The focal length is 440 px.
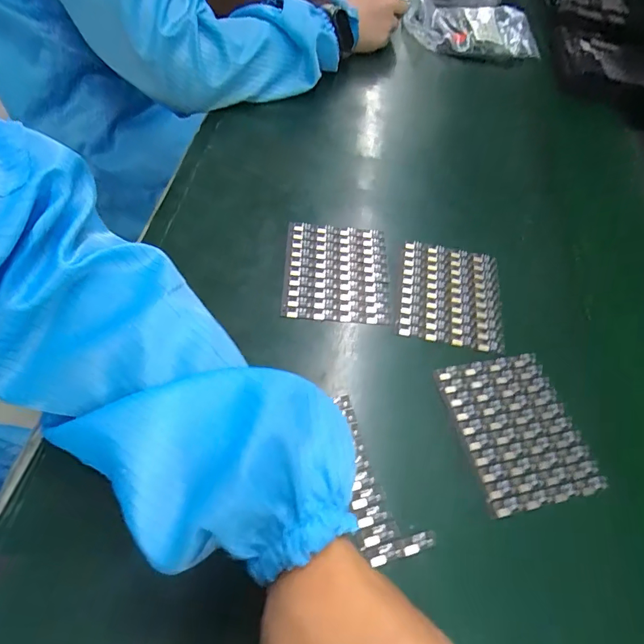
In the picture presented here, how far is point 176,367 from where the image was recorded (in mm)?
215

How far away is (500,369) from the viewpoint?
0.317m

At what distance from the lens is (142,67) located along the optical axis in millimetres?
437

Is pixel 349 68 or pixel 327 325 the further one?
pixel 349 68

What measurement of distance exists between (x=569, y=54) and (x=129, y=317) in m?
0.743

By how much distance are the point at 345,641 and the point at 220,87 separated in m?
0.461

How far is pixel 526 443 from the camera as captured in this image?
0.943 feet

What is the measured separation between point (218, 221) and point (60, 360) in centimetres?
20.0

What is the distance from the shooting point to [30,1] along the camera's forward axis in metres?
0.532

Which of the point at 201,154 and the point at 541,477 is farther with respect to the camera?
the point at 201,154

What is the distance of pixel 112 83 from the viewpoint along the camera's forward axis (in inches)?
22.24

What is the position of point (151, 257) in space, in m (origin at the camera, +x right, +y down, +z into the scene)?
(-0.099, -0.037, 0.254)

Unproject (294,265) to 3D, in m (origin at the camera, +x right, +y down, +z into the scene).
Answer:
(-0.023, -0.046, 0.354)

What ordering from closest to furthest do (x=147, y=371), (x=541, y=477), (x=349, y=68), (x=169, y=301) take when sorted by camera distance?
(x=147, y=371)
(x=169, y=301)
(x=541, y=477)
(x=349, y=68)

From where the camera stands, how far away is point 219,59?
0.438 meters

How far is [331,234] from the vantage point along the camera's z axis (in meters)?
0.377

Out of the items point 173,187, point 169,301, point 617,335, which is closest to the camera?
point 169,301

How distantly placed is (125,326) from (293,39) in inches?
15.83

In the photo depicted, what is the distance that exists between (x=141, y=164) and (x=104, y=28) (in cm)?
26.2

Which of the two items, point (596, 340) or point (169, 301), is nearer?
point (169, 301)

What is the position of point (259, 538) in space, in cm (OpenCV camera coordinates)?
(-2.6, 8.9, 18.1)

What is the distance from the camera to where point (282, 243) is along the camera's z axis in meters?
0.373

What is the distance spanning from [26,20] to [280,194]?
1.394ft
